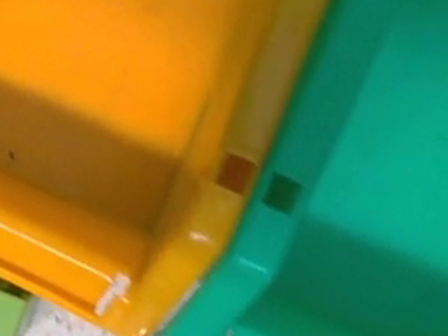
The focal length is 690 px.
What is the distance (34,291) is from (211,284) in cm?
5.9

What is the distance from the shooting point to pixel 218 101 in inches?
7.16

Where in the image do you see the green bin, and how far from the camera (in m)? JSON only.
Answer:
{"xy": [338, 211], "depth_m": 0.225}

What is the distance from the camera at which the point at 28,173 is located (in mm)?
215

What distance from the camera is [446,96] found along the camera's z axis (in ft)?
0.741

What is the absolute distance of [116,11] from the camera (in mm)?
215

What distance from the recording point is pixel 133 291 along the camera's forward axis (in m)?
0.174

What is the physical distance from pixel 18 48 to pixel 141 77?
0.135 feet

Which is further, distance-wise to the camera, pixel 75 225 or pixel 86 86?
pixel 86 86

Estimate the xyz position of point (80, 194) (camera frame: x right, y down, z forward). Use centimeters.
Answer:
(-4.6, 0.8, 21.7)

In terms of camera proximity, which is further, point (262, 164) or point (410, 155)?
point (410, 155)

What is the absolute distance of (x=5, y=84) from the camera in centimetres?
21.2

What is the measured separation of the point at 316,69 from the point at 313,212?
8.8 centimetres

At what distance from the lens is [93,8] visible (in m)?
0.214

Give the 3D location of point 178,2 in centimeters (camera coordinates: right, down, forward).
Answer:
(-1.5, -5.3, 21.6)

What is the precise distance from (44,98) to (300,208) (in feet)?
0.346

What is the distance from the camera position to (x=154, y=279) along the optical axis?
16.4cm

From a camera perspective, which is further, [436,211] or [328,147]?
[436,211]
